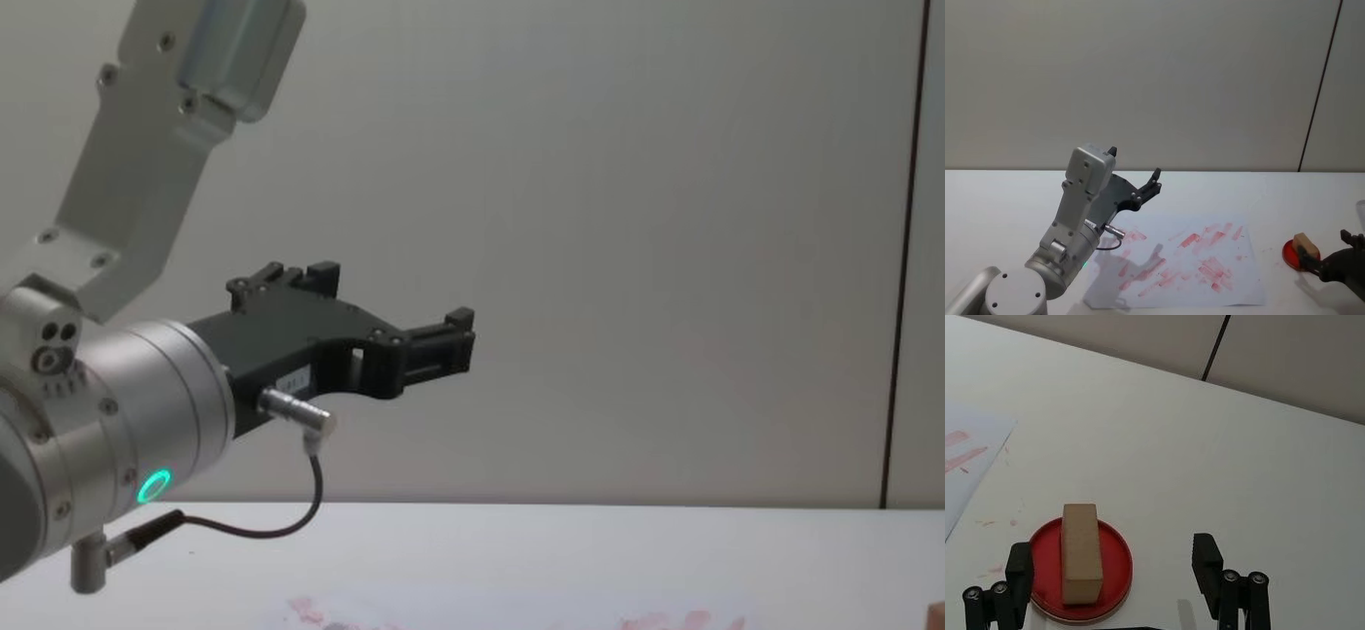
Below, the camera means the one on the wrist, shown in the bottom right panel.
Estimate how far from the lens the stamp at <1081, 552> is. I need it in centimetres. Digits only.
19.4
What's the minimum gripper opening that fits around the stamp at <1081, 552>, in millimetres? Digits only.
20
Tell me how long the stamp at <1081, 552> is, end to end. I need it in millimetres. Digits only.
53
